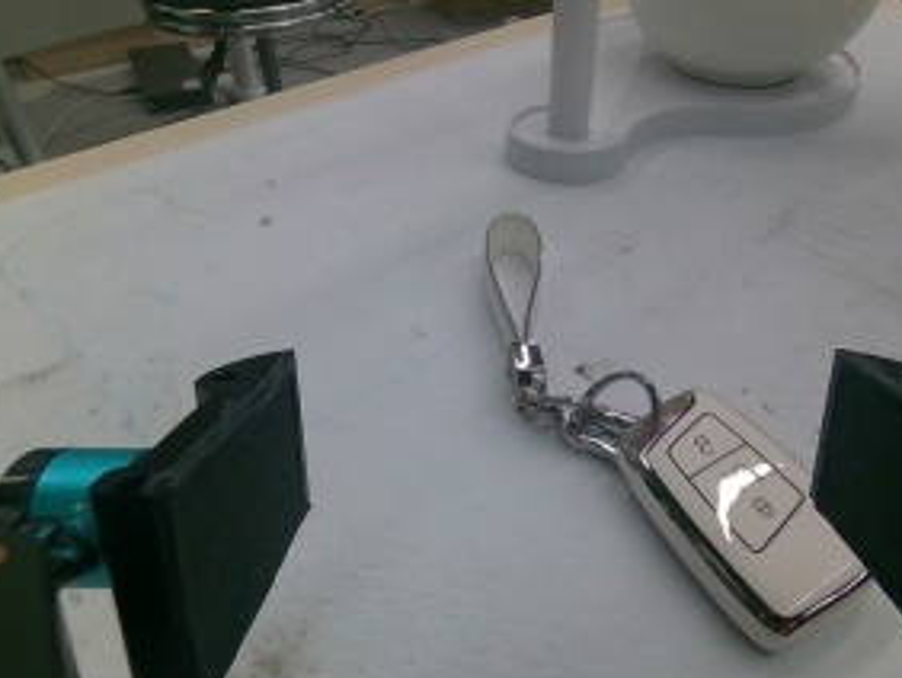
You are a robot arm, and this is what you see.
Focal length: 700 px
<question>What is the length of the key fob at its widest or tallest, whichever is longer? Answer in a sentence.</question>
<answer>It measures roughly 6.2 cm.</answer>
